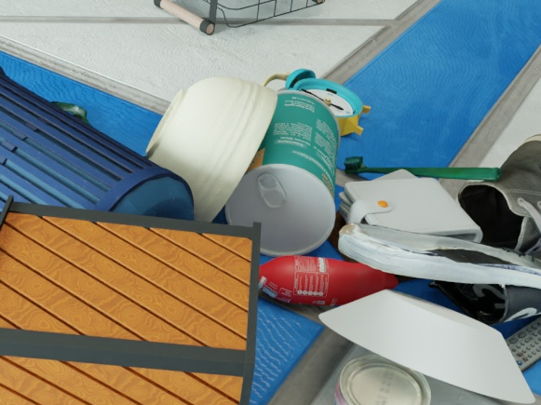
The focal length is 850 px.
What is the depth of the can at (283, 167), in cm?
82.3
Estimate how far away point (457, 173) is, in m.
0.86
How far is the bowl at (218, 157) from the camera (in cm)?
77.6
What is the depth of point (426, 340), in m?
0.63
